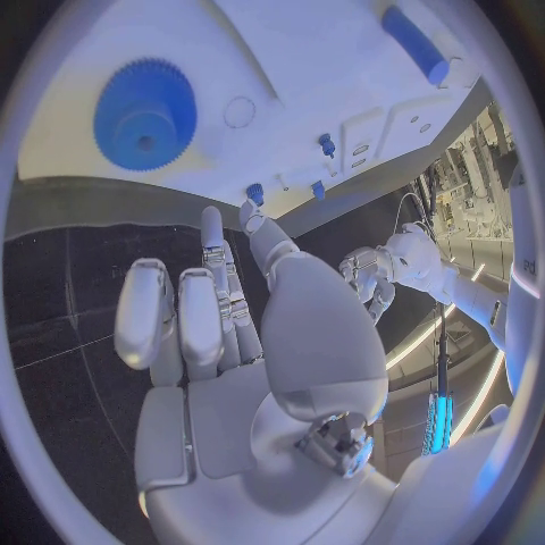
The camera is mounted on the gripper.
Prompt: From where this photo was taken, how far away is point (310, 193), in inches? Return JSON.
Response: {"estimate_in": 11.1}

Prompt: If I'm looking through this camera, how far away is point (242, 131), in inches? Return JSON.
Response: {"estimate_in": 4.0}

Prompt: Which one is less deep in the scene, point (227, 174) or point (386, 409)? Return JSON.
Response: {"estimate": "point (227, 174)"}

